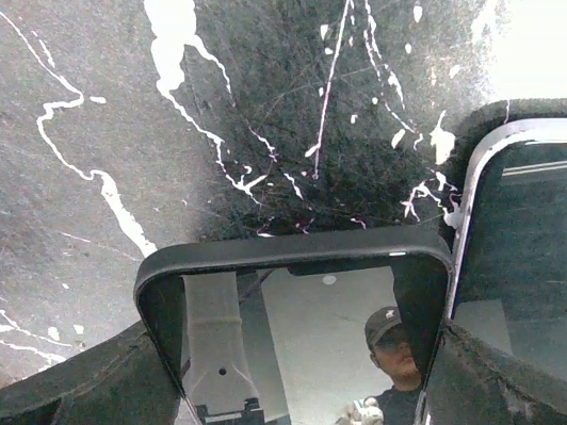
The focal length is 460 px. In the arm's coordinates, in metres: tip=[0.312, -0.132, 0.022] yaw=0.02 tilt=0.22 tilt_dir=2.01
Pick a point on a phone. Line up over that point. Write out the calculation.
Phone: pixel (294, 317)
Where the gripper would land: (304, 312)
Error right in the image ~ 0.001 m
Error up in the image ~ 0.027 m
Image right, in the arm's axes = (cos(yaw), sin(yaw)) = (cos(0.02), sin(0.02)) = (1.000, 0.020)
Image up, in the arm's axes = (-sin(yaw), cos(yaw)) = (-0.020, 1.000)
Move = error right * image right + error up * image up = 0.001 * (1.000, 0.020) + 0.027 * (-0.020, 1.000) = (0.000, 0.027) m
New position = tip + move = (0.312, -0.132) + (0.000, 0.027) = (0.312, -0.105) m
Length of the move = sqrt(0.000**2 + 0.027**2) = 0.027 m
Already lined up (within 0.02 m)? 0.027 >= 0.02, so no
